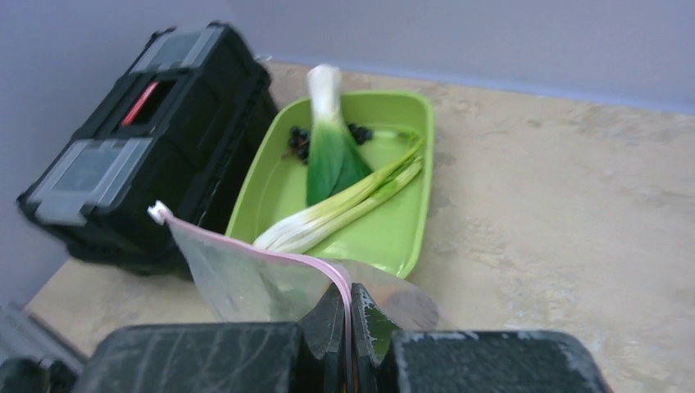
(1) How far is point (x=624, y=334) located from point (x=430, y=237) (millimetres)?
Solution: 250 millimetres.
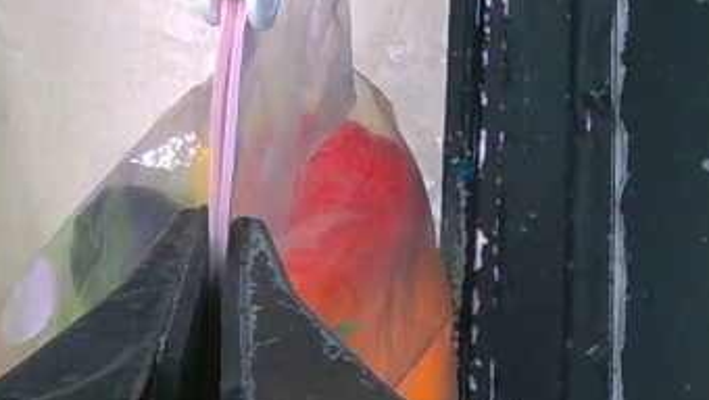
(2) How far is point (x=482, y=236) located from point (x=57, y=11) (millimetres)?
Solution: 225 millimetres.
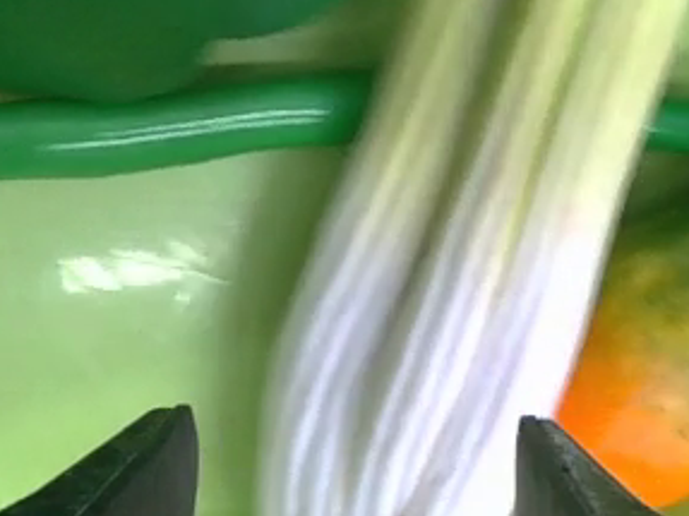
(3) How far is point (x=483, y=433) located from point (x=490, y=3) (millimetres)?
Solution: 83 millimetres.
